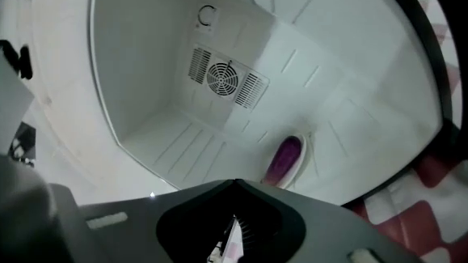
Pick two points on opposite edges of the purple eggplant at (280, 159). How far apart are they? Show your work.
True size ~ 4.6 cm
Opposite edges: (274, 156), (292, 166)
Apparent size = sqrt((292 - 274)**2 + (166 - 156)**2) = 21 px
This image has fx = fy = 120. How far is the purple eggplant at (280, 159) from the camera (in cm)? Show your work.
Distance from the camera = focal length * true size / apparent size = 120 * 4.6 / 21 = 26.3 cm
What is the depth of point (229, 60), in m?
0.264
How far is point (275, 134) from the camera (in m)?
0.343
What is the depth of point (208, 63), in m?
0.281
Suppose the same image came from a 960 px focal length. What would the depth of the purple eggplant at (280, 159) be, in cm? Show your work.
Distance from the camera = focal length * true size / apparent size = 960 * 4.6 / 21 = 210.3 cm
